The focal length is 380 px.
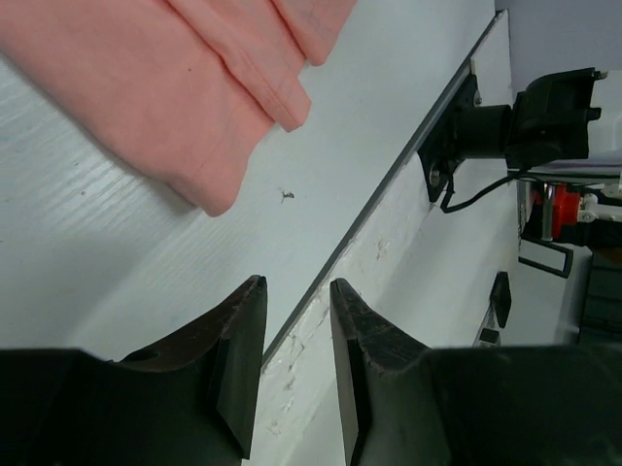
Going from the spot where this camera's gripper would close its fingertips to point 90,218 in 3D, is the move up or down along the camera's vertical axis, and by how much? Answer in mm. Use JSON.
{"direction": "up", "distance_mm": 24}

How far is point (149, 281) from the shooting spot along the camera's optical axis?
0.18 m

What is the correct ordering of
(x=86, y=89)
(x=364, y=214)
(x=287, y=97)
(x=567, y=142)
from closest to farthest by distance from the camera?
(x=86, y=89)
(x=287, y=97)
(x=364, y=214)
(x=567, y=142)

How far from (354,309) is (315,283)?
0.19 metres

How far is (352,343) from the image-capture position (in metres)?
0.08

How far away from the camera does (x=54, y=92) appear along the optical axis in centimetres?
14.0

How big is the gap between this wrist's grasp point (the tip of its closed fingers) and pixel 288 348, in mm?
139

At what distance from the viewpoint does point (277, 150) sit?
0.791 ft

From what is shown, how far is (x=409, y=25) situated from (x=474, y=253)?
423mm

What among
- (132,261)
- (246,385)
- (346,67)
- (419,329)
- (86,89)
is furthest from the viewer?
(419,329)

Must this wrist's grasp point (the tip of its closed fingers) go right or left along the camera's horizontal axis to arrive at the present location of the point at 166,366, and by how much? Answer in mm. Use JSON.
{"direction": "left", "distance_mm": 19}

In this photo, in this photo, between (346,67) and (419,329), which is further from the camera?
(419,329)

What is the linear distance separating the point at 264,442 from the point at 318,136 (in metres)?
0.22

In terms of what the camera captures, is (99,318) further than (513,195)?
No

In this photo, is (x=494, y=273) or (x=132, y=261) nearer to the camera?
(x=132, y=261)

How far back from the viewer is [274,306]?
25.8 centimetres

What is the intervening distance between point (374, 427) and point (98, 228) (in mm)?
149

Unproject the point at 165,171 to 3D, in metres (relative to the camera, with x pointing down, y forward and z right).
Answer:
(-0.031, 0.173, -0.067)

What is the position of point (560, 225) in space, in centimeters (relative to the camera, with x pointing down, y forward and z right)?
(-4.7, 137.9, 90.2)

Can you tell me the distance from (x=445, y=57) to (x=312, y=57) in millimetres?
271

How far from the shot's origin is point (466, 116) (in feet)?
1.46

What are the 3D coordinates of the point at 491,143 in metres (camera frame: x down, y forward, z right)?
(-0.109, 0.431, 0.202)

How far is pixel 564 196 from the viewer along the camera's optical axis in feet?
4.27

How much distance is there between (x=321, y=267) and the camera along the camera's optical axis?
29.6 cm

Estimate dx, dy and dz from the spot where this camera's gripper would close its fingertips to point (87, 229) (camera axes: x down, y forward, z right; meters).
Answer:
(-0.020, 0.008, -0.088)

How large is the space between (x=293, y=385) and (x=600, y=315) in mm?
2538

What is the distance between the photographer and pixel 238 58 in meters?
0.19
